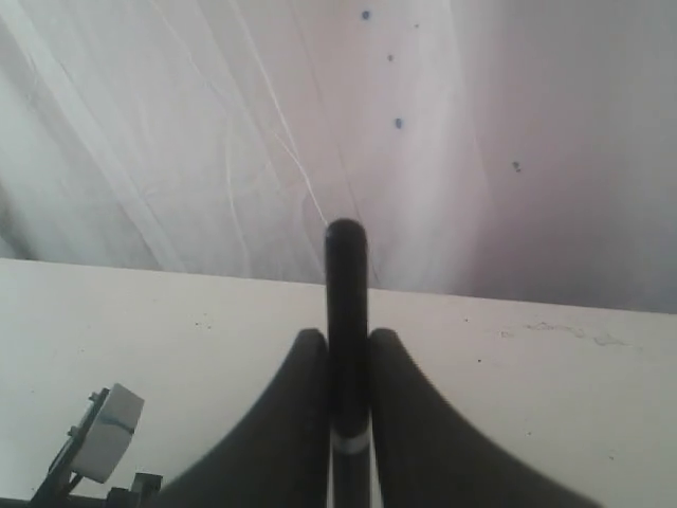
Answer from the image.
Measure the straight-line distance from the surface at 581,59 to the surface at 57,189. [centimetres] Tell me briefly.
The surface at 581,59 and the surface at 57,189 are 86.3 centimeters apart.

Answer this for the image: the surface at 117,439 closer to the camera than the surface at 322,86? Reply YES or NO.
YES

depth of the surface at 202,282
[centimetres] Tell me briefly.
From the viewpoint of this photo, the surface at 202,282 is 66.0 centimeters away.

